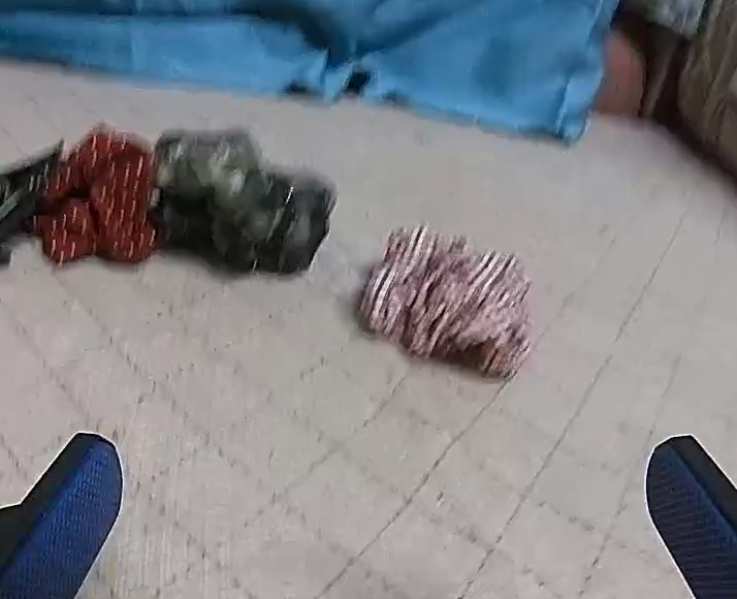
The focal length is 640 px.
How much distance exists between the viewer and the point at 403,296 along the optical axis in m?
0.288

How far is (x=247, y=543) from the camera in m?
0.186

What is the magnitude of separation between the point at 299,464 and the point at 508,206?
0.842 ft

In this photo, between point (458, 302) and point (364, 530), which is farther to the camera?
point (458, 302)

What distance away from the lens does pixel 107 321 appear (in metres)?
0.260

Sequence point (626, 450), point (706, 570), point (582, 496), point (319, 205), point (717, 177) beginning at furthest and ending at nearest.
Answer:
point (717, 177), point (319, 205), point (626, 450), point (582, 496), point (706, 570)

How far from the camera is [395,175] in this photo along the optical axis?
427mm

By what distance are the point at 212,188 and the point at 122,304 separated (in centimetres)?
6.7

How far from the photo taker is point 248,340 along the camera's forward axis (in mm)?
269

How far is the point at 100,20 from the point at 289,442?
499 millimetres

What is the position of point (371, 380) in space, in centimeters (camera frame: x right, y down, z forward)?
(0.1, 3.4, 26.1)

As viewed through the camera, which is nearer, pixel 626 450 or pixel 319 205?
pixel 626 450

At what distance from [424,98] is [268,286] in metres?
0.329

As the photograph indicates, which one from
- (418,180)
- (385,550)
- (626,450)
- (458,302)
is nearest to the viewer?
(385,550)

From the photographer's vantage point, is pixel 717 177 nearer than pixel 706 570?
No

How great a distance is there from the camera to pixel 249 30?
0.559 m

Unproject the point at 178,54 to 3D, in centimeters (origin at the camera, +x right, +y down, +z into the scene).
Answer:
(-17.8, -22.4, 53.5)

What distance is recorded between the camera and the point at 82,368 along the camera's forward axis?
235 mm

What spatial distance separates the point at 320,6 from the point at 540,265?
1.150 ft

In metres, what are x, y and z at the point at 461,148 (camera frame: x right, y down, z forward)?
(0.074, -0.119, 0.487)

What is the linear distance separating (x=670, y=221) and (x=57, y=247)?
0.414 m

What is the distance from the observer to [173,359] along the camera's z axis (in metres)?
0.250

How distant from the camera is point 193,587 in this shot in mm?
168
